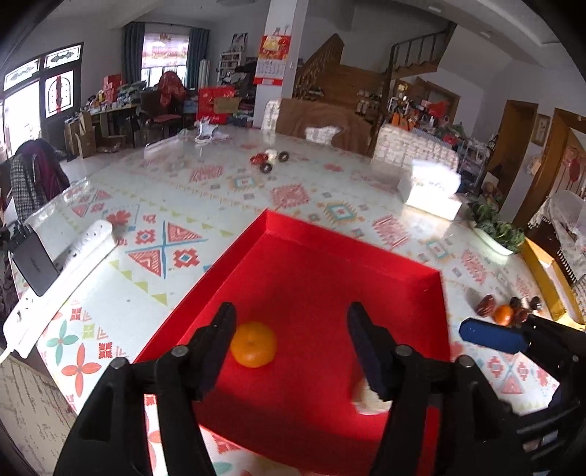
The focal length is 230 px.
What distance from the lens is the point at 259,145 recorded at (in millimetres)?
599

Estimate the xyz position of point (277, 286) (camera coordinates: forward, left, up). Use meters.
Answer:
(0.227, 0.015, -0.040)

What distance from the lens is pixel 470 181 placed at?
114.27 inches

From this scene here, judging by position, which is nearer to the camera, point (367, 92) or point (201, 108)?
point (201, 108)

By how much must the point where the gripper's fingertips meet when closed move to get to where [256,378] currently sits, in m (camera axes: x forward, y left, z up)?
(0.021, 0.028, -0.067)

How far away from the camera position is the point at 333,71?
3297mm

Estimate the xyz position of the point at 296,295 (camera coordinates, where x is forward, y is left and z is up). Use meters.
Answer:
(0.222, -0.004, -0.048)

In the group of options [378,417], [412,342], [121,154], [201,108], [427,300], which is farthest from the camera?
[121,154]

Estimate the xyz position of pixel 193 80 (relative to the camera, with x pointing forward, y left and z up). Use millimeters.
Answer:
(4773, 2876, 4847)

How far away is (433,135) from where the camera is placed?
2206 millimetres

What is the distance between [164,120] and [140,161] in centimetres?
286.5

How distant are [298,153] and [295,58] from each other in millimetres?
2396

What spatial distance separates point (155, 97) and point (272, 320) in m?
3.644

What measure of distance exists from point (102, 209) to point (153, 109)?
3.316 metres

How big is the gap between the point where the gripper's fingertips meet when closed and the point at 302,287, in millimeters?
102

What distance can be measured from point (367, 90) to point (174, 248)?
417.9 cm

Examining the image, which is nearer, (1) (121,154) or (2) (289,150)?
(2) (289,150)

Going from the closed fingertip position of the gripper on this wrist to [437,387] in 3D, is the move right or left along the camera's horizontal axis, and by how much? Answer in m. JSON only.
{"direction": "right", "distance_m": 0.054}

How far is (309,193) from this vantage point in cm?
40.0

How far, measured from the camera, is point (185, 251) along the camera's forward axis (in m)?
0.247

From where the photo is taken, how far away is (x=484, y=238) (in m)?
0.392

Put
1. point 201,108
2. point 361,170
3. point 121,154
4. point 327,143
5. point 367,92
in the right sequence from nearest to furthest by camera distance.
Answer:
1. point 361,170
2. point 327,143
3. point 201,108
4. point 121,154
5. point 367,92

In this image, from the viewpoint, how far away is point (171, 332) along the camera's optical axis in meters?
0.150

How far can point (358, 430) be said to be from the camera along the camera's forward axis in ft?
0.411

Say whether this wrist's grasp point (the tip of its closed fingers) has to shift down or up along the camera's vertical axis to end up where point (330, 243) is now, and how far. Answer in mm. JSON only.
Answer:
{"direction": "up", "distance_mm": 39}

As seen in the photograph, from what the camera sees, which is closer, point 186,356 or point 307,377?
point 186,356

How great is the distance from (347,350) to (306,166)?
0.431 metres
